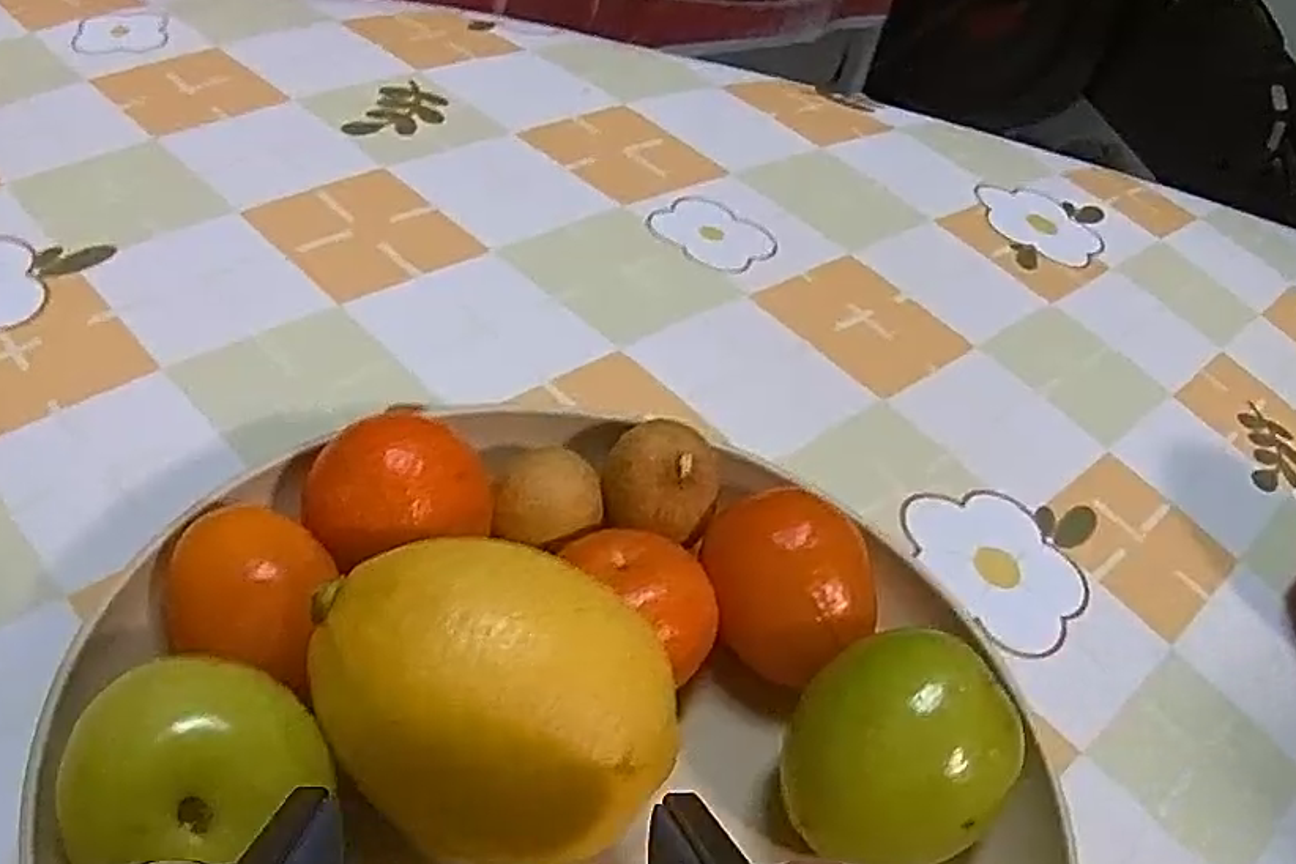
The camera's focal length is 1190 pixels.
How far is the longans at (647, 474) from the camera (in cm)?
24.6
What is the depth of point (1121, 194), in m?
0.457
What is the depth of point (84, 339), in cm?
29.9
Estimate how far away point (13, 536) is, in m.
0.254
